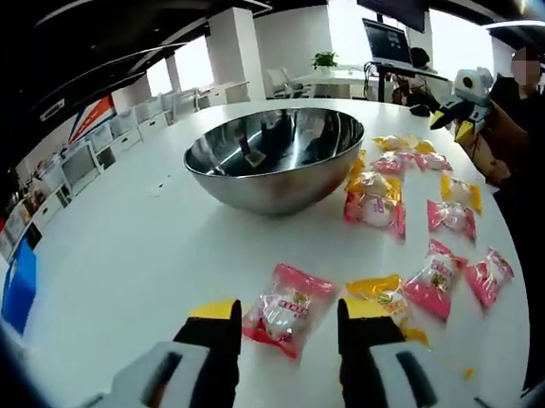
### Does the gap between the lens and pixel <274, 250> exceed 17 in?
No.

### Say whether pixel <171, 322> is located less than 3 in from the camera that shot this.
No.

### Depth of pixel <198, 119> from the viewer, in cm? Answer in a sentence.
Pixel <198, 119> sits 82.0 cm from the camera.

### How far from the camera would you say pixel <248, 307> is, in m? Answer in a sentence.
In camera coordinates, pixel <248, 307> has a depth of 0.151 m.

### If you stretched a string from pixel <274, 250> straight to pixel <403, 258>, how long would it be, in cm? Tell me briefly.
Straight-line distance, pixel <274, 250> to pixel <403, 258>: 12.7 cm.

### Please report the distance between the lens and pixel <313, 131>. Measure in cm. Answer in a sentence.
Pixel <313, 131> appears at a camera distance of 26.0 cm.

